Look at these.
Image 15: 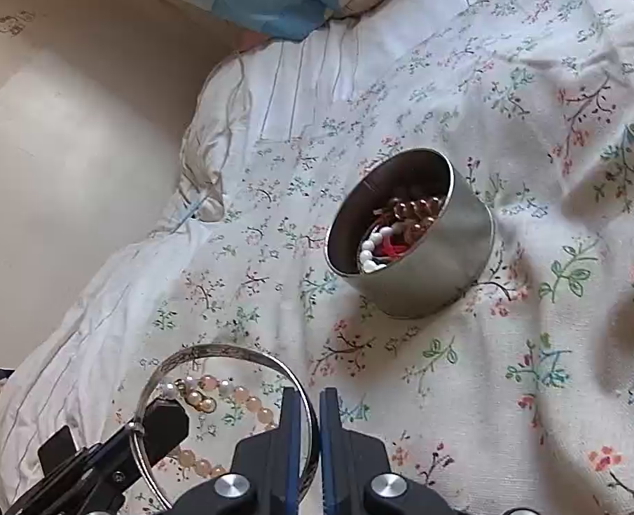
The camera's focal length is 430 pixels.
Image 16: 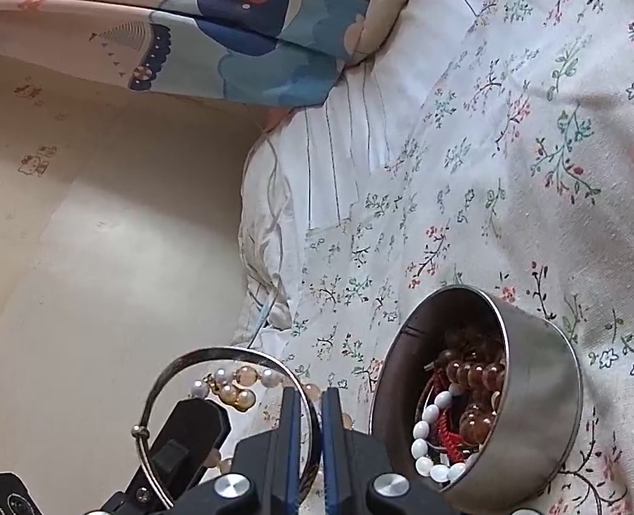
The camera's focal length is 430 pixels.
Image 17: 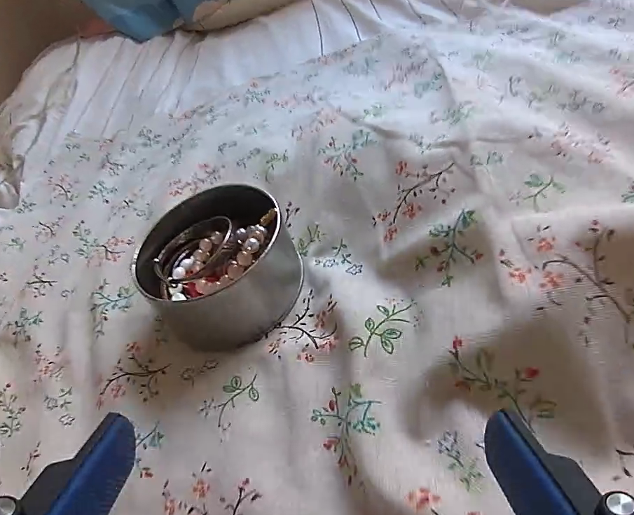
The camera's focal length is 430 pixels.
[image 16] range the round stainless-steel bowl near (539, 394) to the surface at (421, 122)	373mm
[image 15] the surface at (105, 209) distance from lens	893mm
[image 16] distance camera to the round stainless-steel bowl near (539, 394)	138mm
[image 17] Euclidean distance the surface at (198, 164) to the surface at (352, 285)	239mm
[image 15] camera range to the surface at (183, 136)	1059mm
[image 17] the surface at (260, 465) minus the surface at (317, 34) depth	-405mm
